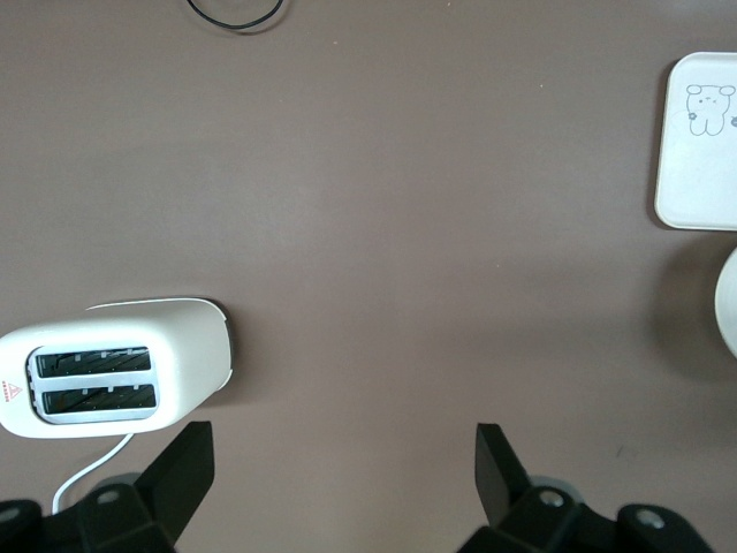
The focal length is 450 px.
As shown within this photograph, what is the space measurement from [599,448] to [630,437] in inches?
1.79

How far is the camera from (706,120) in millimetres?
574

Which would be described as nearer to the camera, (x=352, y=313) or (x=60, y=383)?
(x=60, y=383)

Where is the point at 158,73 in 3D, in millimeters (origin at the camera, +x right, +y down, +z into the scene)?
(-289, -281, 598)

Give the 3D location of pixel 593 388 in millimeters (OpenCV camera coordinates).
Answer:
(307, 149, 614)

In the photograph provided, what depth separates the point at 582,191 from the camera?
23.28 inches

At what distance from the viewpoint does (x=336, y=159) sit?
59.9 cm

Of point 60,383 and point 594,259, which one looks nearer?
point 60,383

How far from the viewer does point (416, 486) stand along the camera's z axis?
0.636 meters

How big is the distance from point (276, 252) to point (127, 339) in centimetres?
21.7

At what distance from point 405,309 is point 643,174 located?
0.362m

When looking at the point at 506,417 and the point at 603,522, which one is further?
the point at 506,417

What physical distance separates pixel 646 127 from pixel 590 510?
0.622 meters

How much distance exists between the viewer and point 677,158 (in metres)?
0.580

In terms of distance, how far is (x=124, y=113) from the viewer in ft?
1.983

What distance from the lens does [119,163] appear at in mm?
611

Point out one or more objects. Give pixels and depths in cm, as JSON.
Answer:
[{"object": "toaster", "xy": [116, 369], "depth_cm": 48.5}, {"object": "tray", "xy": [696, 149], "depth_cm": 57.8}]

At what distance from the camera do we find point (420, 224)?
1.979 ft
